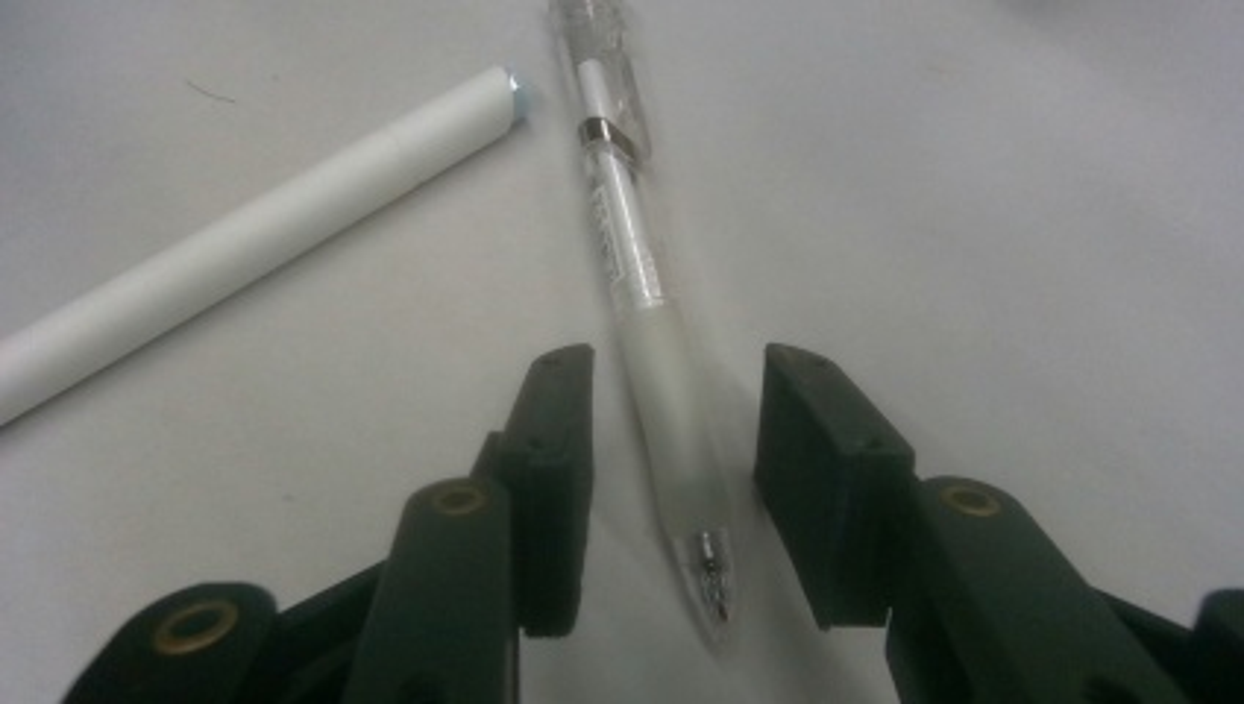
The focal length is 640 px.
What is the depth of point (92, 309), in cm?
11.6
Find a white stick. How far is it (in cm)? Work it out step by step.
Position in the image: (294, 215)
Edges: (235, 212), (268, 271)
Span in pixels = √((268 − 235)² + (271 − 212)²) = 68 px
Actual span ≈ 1.2 cm
Depth = focal length × actual span / span in pixels = 640 × 1.2 / 68 = 11.3 cm
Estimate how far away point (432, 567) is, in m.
0.058
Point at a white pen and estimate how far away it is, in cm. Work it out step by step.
Position in the image: (688, 482)
Edges: (618, 325), (678, 311)
Span in pixels = √((678 − 618)² + (325 − 311)²) = 62 px
Actual span ≈ 1.1 cm
Depth = focal length × actual span / span in pixels = 640 × 1.1 / 62 = 11.4 cm
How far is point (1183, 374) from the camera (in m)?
0.116
